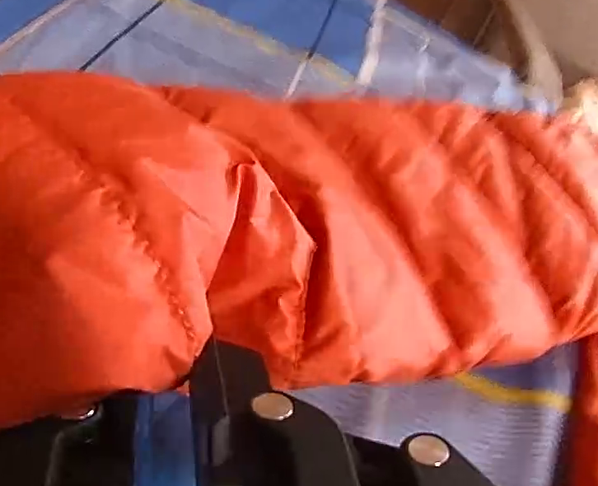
I want to know how far the point at (425, 178) is from the camera. No need to be exact. Write numbers in words.
=> two hundred three millimetres
depth check: the point at (455, 44) vs the point at (501, 209), which is farther
=> the point at (455, 44)
Between the point at (574, 210) and the point at (42, 159), which is at greater depth?
=> the point at (574, 210)
I need to know if the point at (256, 389) is closer than 59 millimetres to the camera. True or false?
=> false
Is the point at (478, 151) in excess of 300 millimetres from the lens? True or false?
=> false
